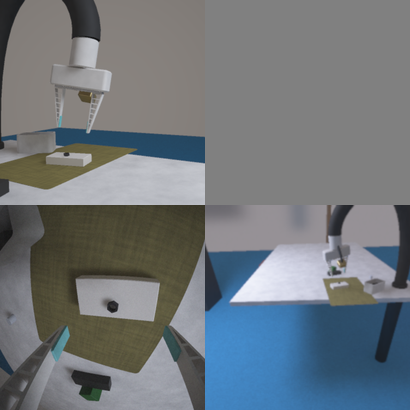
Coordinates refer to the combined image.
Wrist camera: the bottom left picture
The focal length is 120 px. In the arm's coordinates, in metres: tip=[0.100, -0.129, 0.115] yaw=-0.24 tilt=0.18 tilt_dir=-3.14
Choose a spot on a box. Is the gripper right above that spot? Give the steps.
Box: pixel (120, 291)
Where the gripper would land: (125, 298)
Gap right in the image ≈ -0.005 m
Gap up in the image ≈ 0.009 m
Image right, in the arm's axes = (cos(yaw), sin(yaw)) = (cos(-0.24), sin(-0.24)) = (0.971, -0.238)
Image up, in the arm's axes = (-sin(yaw), cos(yaw)) = (0.238, 0.971)
Move = gap right × image right + gap up × image up = -0.005 × (0.971, -0.238) + 0.009 × (0.238, 0.971) = (-0.003, 0.010) m
Target = tip + move = (0.100, -0.129) + (-0.003, 0.010) = (0.097, -0.119) m
Distance to move = √((-0.003)² + 0.010²) = 0.010 m
Lined up (within 0.02 m)? 0.010 < 0.02, so yes
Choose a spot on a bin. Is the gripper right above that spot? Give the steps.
Bin: pixel (21, 237)
Where the gripper would land: (125, 298)
Gap right in the image ≈ -0.128 m
Gap up in the image ≈ 0.092 m
Image right, in the arm's axes = (cos(yaw), sin(yaw)) = (cos(-0.24), sin(-0.24)) = (0.971, -0.238)
Image up, in the arm's axes = (-sin(yaw), cos(yaw)) = (0.238, 0.971)
Move = gap right × image right + gap up × image up = -0.128 × (0.971, -0.238) + 0.092 × (0.238, 0.971) = (-0.102, 0.120) m
Target = tip + move = (0.100, -0.129) + (-0.102, 0.120) = (-0.002, -0.009) m
Distance to move = √((-0.102)² + 0.120²) = 0.157 m
Lined up (within 0.02 m)? 0.157 ≥ 0.02, so no
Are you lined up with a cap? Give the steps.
Cap: pixel (11, 319)
Where the gripper would land: (125, 298)
Gap right in the image ≈ -0.271 m
Gap up in the image ≈ -0.064 m
Image right, in the arm's axes = (cos(yaw), sin(yaw)) = (cos(-0.24), sin(-0.24)) = (0.971, -0.238)
Image up, in the arm's axes = (-sin(yaw), cos(yaw)) = (0.238, 0.971)
Move = gap right × image right + gap up × image up = -0.271 × (0.971, -0.238) + (-0.064) × (0.238, 0.971) = (-0.278, 0.002) m
Target = tip + move = (0.100, -0.129) + (-0.278, 0.002) = (-0.178, -0.127) m
Distance to move = √((-0.278)² + 0.002²) = 0.278 m
Lined up (within 0.02 m)? 0.278 ≥ 0.02, so no
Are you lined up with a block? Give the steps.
Block: pixel (2, 239)
Where the gripper would land: (125, 298)
Gap right in the image ≈ -0.189 m
Gap up in the image ≈ 0.107 m
Image right, in the arm's axes = (cos(yaw), sin(yaw)) = (cos(-0.24), sin(-0.24)) = (0.971, -0.238)
Image up, in the arm's axes = (-sin(yaw), cos(yaw)) = (0.238, 0.971)
Move = gap right × image right + gap up × image up = -0.189 × (0.971, -0.238) + 0.107 × (0.238, 0.971) = (-0.158, 0.149) m
Target = tip + move = (0.100, -0.129) + (-0.158, 0.149) = (-0.058, 0.020) m
Distance to move = √((-0.158)² + 0.149²) = 0.217 m
Lined up (within 0.02 m)? 0.217 ≥ 0.02, so no
